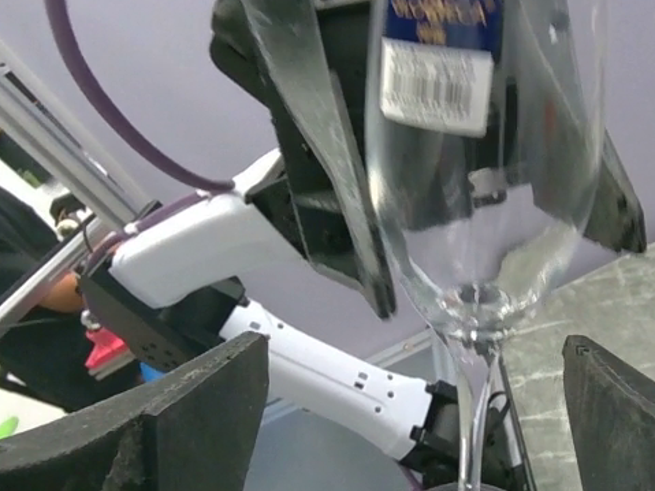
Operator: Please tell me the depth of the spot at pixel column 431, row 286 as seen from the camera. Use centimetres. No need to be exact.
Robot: The spot at pixel column 431, row 286 sits about 14 centimetres away.
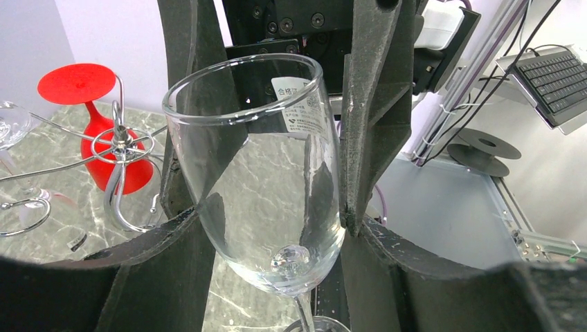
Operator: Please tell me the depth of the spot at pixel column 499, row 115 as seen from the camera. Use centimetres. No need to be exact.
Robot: The spot at pixel column 499, row 115 sits about 101 centimetres away.
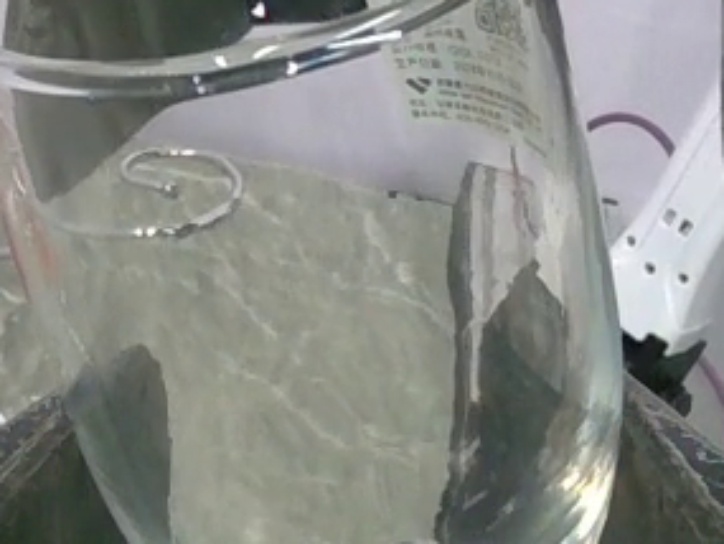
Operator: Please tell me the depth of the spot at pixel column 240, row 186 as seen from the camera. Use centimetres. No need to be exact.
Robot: The spot at pixel column 240, row 186 sits about 8 centimetres away.
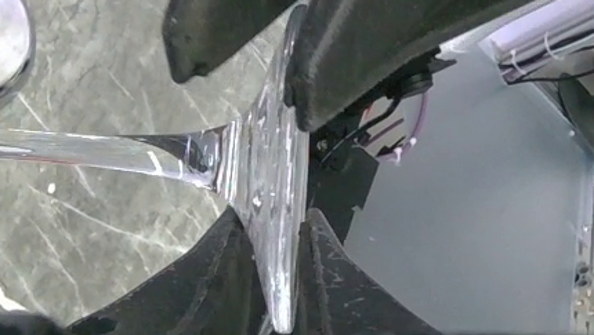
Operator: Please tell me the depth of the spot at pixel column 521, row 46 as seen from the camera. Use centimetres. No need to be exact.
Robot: The spot at pixel column 521, row 46 sits about 87 centimetres away.
